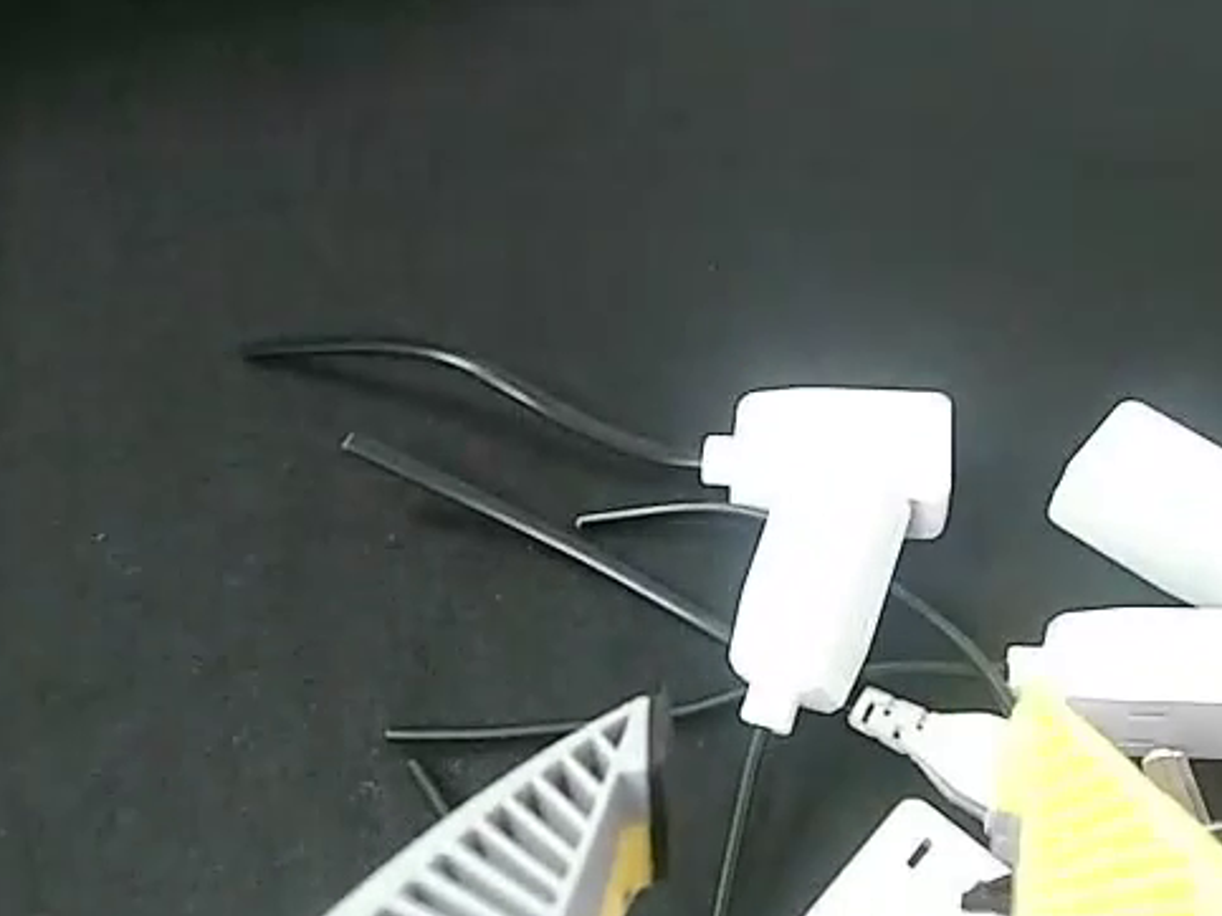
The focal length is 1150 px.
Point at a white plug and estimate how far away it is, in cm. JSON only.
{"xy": [1149, 492], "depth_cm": 25.1}
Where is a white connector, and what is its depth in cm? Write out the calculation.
Pixel: (1200, 681)
Endpoints: (1161, 748), (1165, 609)
Apparent span = √((1165 − 1161)² + (748 − 609)²) = 139 px
Physical span ≈ 2.8 cm
Depth = focal length × physical span ÷ apparent span = 1150 × 2.8 ÷ 139 = 23.2 cm
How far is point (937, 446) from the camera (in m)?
0.25
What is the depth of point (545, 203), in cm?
31.9
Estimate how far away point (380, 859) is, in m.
0.23
